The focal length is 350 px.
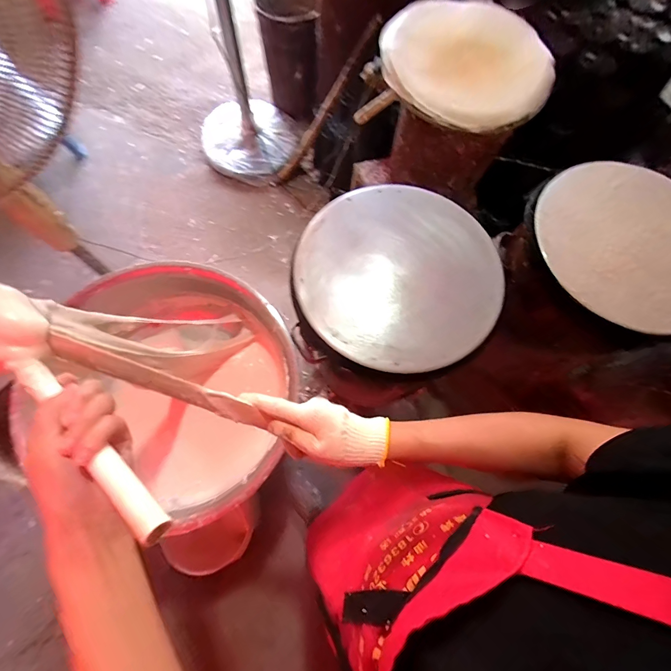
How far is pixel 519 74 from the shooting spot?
2.577 ft

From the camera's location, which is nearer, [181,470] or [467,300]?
[467,300]

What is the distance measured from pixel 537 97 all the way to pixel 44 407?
39.97 inches

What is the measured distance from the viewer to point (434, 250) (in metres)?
0.626

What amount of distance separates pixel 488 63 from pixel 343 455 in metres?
0.929

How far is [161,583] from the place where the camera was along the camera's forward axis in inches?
44.40

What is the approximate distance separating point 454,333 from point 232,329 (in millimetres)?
534

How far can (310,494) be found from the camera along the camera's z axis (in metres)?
1.212

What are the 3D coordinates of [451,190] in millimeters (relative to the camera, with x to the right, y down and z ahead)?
(331, -415, 997)

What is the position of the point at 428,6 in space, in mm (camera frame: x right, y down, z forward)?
(212, -755, 799)

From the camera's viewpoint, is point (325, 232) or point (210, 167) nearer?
point (325, 232)

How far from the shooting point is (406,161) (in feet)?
3.142

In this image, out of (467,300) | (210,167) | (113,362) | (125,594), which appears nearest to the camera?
(125,594)

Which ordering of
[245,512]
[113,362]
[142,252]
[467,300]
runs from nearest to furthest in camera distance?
[113,362] → [467,300] → [245,512] → [142,252]

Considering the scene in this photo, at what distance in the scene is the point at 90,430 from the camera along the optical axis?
0.265 m

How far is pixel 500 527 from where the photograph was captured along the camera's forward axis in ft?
0.896

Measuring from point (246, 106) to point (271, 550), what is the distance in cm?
181.1

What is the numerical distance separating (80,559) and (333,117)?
1577 mm

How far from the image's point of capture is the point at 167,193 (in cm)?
159.6

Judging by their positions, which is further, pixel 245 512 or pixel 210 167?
pixel 210 167

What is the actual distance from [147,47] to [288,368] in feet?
7.422

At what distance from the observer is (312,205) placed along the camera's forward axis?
1.612 metres

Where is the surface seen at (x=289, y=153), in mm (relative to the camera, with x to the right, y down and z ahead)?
(-218, -858, 1646)
